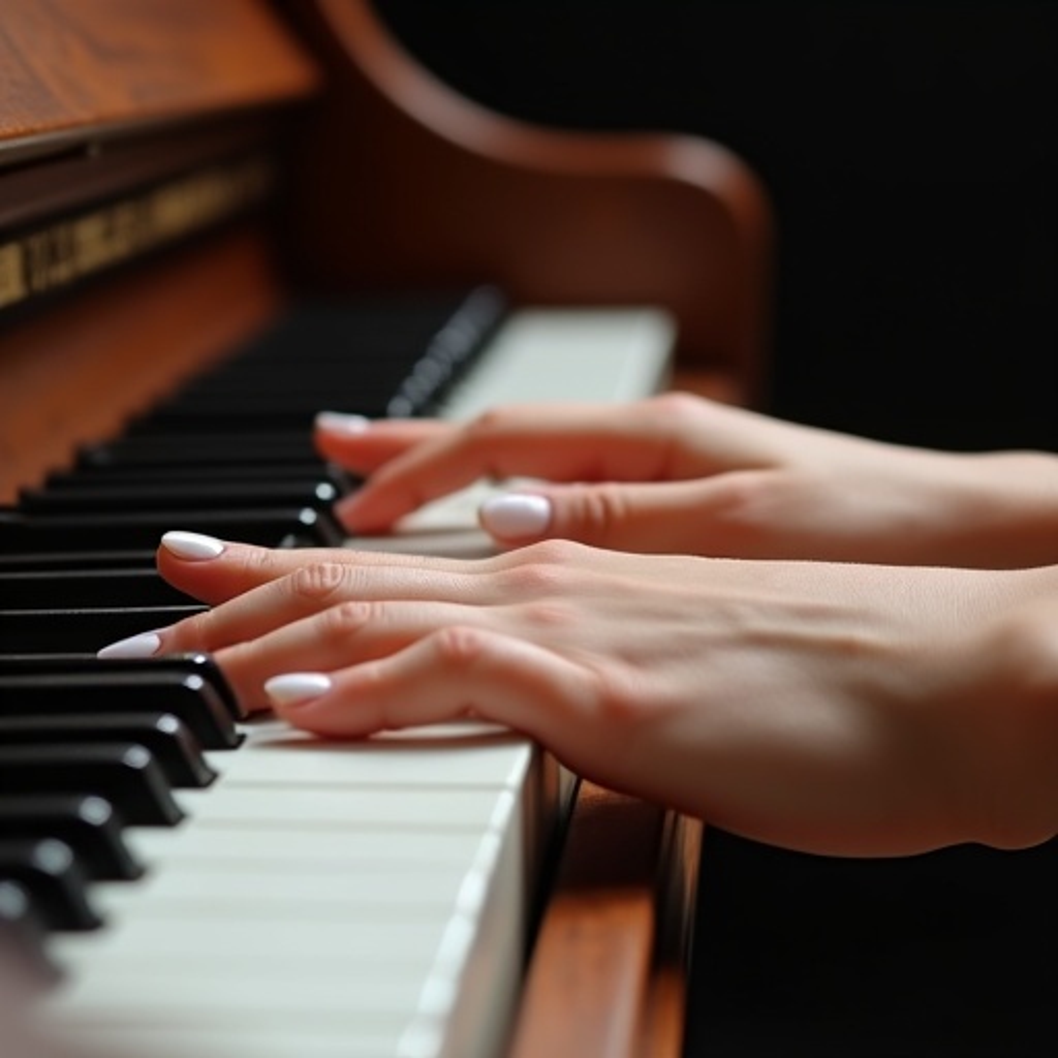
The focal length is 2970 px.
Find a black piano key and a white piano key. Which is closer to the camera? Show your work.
Black piano key: at (180, 496), depth ≈ 62.1 cm
White piano key: at (302, 850), depth ≈ 45.4 cm
Depths: 45.4 < 62.1
Answer: white piano key
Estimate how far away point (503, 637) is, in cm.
48.7
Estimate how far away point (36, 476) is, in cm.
64.5
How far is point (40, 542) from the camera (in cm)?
59.2
